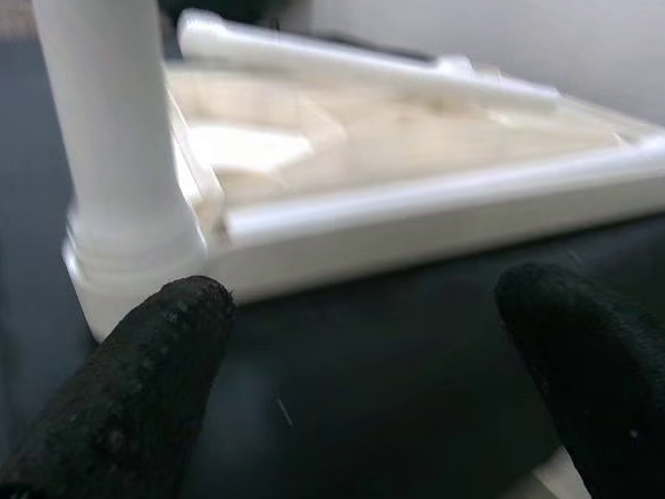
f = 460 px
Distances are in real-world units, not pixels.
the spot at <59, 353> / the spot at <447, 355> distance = 17.1 cm.
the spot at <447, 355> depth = 21.8 cm.
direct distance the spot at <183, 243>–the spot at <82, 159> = 4.8 cm.
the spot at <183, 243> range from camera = 18.4 cm.
